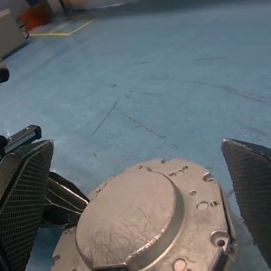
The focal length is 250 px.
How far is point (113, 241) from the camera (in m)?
0.110
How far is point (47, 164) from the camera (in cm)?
9.9
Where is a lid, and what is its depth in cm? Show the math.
Pixel: (127, 218)
Edge pixels: (81, 214), (229, 214)
Size in the image = 229 − 81 = 148 px
Physical size ≈ 7.2 cm
Depth = focal length × physical size ÷ size in the image = 250 × 7.2 ÷ 148 = 12.2 cm
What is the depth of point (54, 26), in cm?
91.1
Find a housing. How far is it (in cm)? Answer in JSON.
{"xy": [207, 221], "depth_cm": 10.1}
